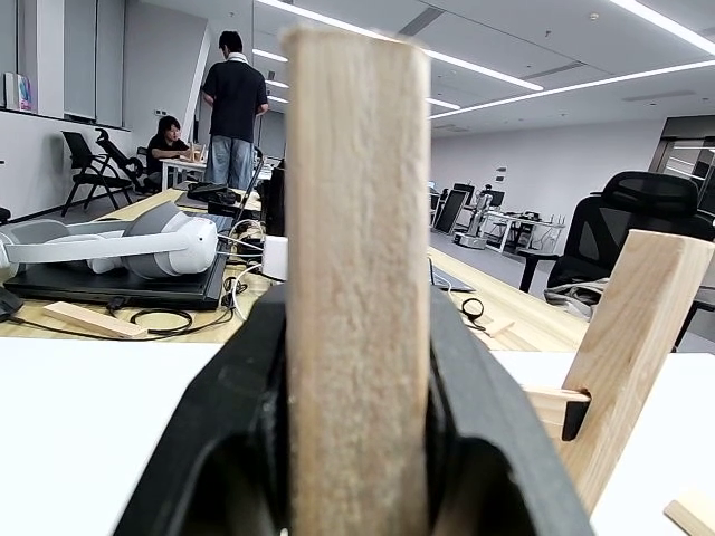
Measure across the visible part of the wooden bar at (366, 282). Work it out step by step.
True size ≈ 2.3 cm
Opposite edges: (291, 282), (425, 282)
Size in the image = 425 - 291 = 134 px
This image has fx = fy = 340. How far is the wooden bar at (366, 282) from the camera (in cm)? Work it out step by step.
Depth = focal length · true size / size in the image = 340 · 2.3 / 134 = 5.8 cm
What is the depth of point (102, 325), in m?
0.407
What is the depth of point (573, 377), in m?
0.181
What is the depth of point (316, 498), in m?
0.061
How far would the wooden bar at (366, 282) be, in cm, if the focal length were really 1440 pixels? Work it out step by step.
Depth = focal length · true size / size in the image = 1440 · 2.3 / 134 = 24.7 cm
